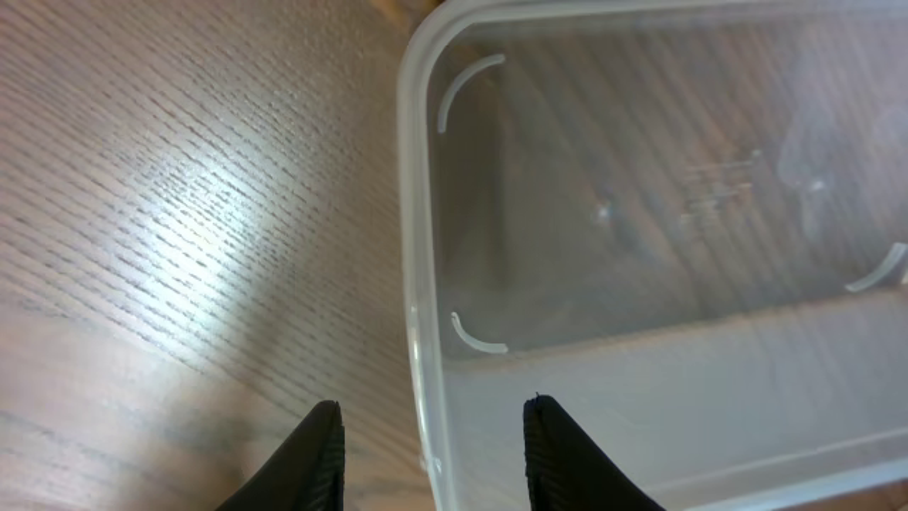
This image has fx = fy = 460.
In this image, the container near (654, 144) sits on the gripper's right.
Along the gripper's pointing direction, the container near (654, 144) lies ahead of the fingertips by 5.7 in.
